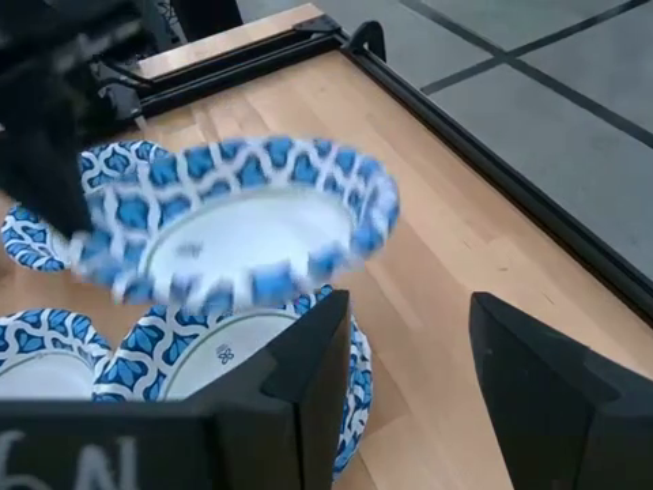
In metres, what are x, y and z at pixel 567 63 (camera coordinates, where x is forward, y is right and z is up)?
(2.148, 1.255, 0.945)

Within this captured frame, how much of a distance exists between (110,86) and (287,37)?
0.892 feet

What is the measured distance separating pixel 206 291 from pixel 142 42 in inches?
6.60

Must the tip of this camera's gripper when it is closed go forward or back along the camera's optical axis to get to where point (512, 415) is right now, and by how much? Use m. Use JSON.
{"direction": "back", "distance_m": 0.027}

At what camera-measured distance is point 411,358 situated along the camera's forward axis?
34.3 cm

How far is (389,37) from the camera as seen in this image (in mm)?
2603

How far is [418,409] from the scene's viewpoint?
31.6 cm

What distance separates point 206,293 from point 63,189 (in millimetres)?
103

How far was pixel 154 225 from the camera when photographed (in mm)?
283

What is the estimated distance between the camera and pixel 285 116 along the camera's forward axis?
595 mm

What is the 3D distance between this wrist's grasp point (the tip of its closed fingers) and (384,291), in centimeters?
28.3

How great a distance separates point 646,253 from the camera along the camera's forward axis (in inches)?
53.66

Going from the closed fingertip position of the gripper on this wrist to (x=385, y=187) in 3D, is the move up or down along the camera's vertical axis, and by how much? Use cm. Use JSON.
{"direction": "up", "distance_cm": 5.0}

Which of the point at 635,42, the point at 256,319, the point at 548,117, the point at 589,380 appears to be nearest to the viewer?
the point at 589,380

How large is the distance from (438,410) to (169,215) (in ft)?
0.758

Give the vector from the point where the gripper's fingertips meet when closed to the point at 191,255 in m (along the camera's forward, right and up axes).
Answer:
(0.163, -0.101, 0.012)

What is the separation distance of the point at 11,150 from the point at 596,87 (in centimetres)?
238.6

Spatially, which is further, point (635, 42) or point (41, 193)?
point (635, 42)

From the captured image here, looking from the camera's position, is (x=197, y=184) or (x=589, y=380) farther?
(x=197, y=184)

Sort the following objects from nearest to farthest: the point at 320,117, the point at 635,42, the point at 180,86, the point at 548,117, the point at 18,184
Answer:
the point at 18,184, the point at 320,117, the point at 180,86, the point at 548,117, the point at 635,42

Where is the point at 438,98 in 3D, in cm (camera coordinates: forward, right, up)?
(210.7, 55.6, 72.2)

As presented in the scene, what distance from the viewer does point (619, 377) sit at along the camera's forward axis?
0.062 metres

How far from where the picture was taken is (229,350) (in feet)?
1.171

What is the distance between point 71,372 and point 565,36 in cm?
280.3

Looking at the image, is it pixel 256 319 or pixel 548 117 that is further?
pixel 548 117

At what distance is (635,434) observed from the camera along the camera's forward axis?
0.049 meters

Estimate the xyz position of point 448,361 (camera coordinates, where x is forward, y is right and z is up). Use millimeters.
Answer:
(335, 96, -91)
